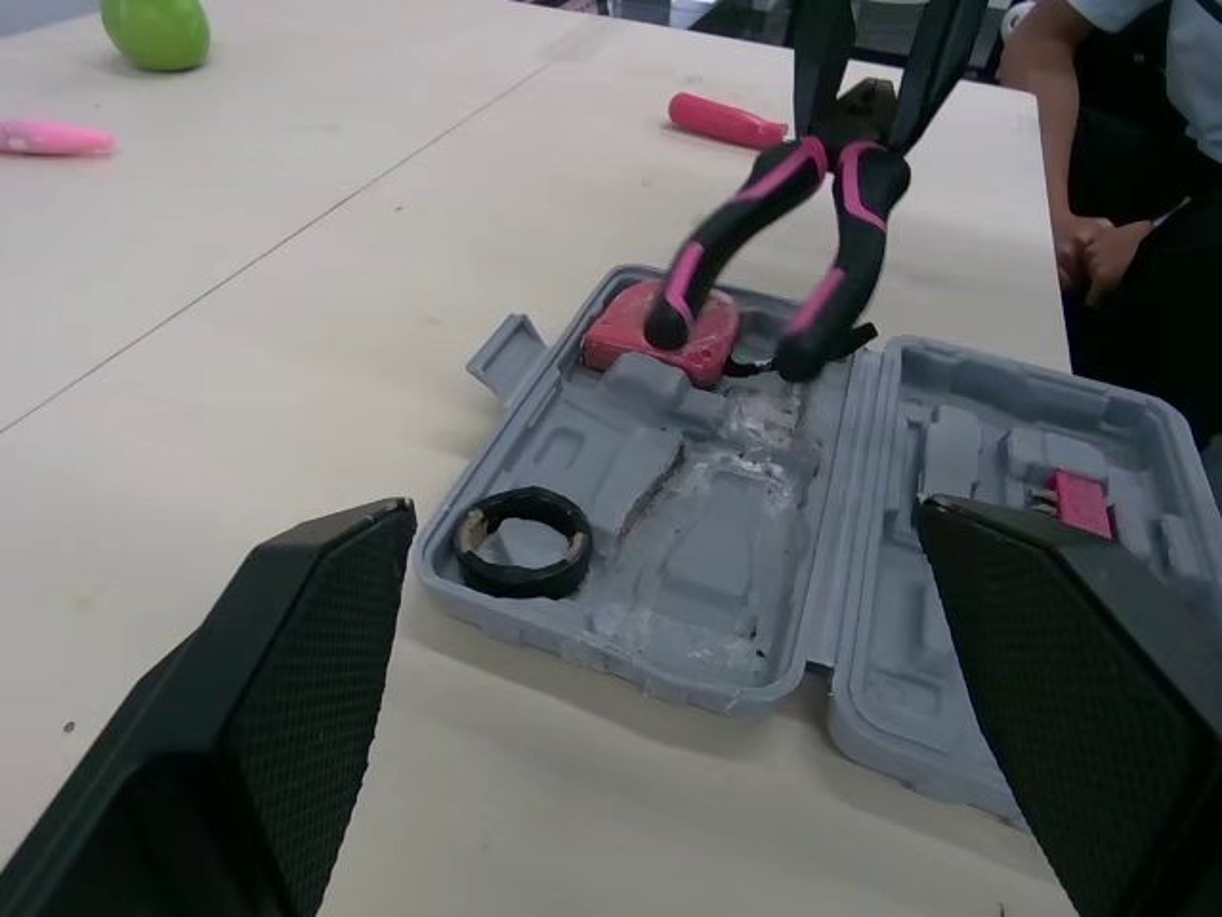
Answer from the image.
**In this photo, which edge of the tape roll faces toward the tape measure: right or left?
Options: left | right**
right

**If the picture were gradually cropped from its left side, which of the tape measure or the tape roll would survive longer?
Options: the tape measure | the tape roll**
the tape measure

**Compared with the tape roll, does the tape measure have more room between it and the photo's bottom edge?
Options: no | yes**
yes

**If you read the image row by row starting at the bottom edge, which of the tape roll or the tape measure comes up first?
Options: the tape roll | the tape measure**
the tape roll

